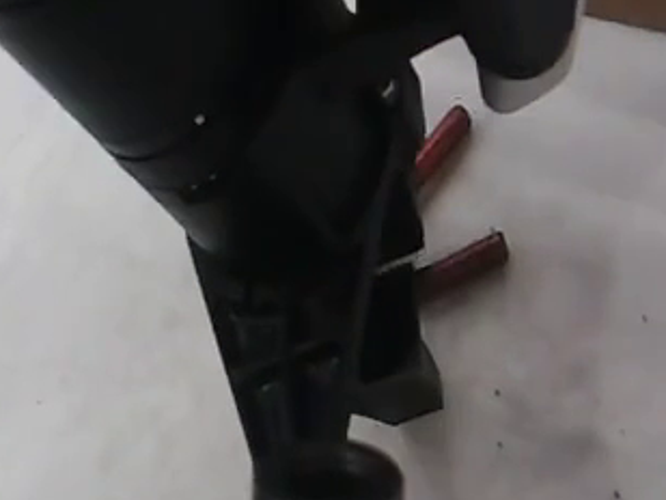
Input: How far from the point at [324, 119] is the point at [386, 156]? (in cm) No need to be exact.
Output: About 2 cm, straight-line.
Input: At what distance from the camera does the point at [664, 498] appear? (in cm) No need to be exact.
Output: Estimated at 27 cm.
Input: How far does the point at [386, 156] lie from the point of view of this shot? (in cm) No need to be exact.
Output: Roughly 24 cm.
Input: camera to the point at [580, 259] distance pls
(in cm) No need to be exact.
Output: Its depth is about 32 cm.
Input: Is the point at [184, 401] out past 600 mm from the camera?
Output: no
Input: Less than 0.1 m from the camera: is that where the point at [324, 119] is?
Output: no
